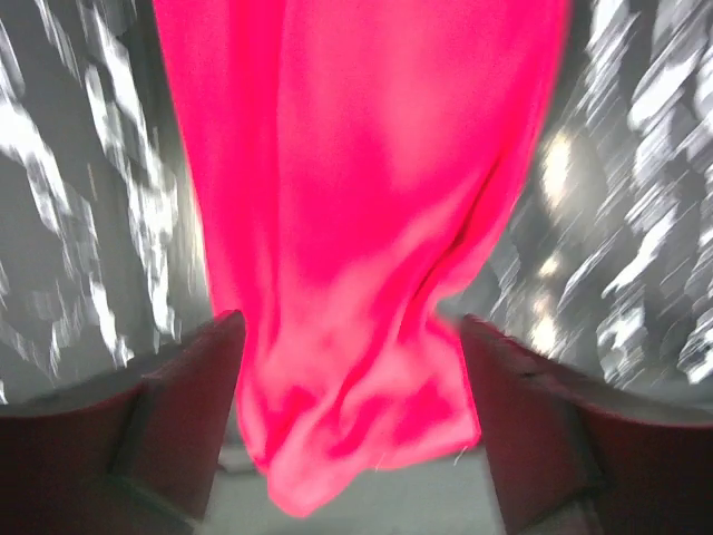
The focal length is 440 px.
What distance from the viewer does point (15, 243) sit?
0.237 metres

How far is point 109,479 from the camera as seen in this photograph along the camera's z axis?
0.068 meters

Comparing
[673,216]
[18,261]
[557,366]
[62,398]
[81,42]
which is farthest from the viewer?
[673,216]

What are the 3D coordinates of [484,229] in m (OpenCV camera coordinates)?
(0.072, -0.024, 0.250)

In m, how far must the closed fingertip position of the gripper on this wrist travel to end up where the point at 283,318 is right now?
0.119

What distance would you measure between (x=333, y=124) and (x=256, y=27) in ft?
0.193

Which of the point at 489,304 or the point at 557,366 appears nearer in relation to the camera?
the point at 557,366

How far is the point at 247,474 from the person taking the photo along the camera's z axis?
28.5cm

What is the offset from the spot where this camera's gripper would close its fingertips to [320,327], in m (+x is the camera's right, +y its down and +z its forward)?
(-0.021, 0.014, 0.113)

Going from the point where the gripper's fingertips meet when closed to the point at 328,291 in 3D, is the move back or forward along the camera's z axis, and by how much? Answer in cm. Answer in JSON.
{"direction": "forward", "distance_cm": 10.7}

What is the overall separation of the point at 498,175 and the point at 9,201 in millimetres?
267

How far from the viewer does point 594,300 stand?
0.902 ft

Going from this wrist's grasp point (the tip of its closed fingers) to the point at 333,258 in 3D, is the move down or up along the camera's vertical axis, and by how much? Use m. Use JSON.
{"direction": "up", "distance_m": 0.027}

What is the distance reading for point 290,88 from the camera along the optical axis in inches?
8.65

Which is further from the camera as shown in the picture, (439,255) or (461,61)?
(439,255)

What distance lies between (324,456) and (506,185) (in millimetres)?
201

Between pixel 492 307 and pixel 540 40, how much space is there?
0.152m

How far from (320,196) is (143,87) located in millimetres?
107

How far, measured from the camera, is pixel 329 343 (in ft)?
0.871

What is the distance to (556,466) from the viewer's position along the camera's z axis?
0.260 feet

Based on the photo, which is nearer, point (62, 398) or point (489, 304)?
point (62, 398)

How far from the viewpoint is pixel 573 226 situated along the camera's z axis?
0.261 metres

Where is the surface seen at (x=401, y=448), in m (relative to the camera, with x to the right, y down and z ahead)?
(0.029, 0.117, 0.285)

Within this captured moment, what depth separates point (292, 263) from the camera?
249 mm

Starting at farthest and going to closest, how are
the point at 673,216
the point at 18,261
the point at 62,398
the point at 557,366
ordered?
1. the point at 673,216
2. the point at 18,261
3. the point at 557,366
4. the point at 62,398

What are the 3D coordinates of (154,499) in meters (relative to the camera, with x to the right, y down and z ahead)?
(-0.039, 0.044, 0.083)
